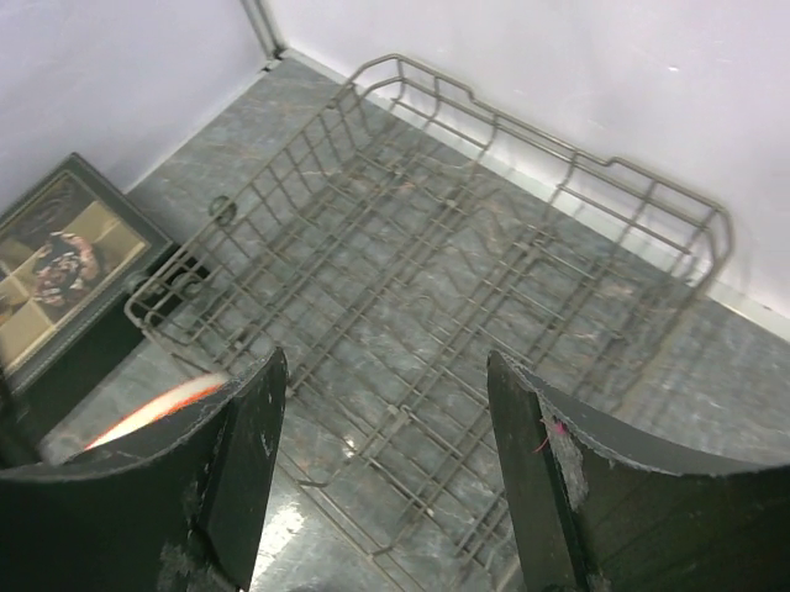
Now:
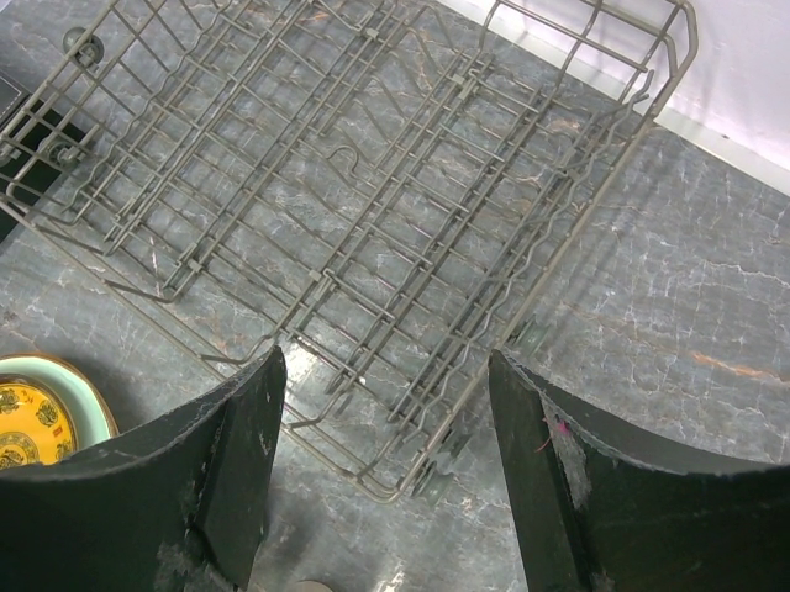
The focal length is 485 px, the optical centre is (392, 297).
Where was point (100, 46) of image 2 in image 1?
[236, 209]
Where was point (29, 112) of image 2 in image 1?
[176, 259]
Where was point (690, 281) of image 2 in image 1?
[742, 443]
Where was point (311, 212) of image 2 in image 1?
[392, 352]
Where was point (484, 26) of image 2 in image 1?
[547, 203]
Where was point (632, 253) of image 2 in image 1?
[684, 412]
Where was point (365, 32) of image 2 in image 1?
[446, 203]
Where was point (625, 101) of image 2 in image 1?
[673, 274]
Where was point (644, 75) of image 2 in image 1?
[689, 257]
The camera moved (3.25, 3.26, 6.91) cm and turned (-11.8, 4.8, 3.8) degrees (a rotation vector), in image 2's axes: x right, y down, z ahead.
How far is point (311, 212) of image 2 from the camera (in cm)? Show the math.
In image 1: (392, 352)
Lens distortion: small
With the camera's turn undone = (392, 352) rotated by (11.8, -4.8, -3.8) degrees = (352, 253)
Disparity in x = 352 - 311 = 41 px
Pixels from centre = 352 - 392 = -40 px
Depth = (focal length * move right - pixels from centre * move ahead) / disparity = (485 * 3.25 - (-40) * 6.91) / 41 = (1576.25 - (-276.4)) / 41 = 1852.65 / 41 = 45.2 cm
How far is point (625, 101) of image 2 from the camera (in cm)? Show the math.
In image 1: (673, 274)
Lens distortion: small
With the camera's turn undone = (673, 274) rotated by (11.8, -4.8, -3.8) degrees = (624, 157)
Disparity in y = 157 - 101 = 56 px
Pixels from centre = 157 - 297 = -140 px
Depth = (focal length * move down - pixels from centre * move ahead) / disparity = (485 * 3.26 - (-140) * 6.91) / 56 = (1581.1 - (-967.4)) / 56 = 2548.5 / 56 = 45.5 cm
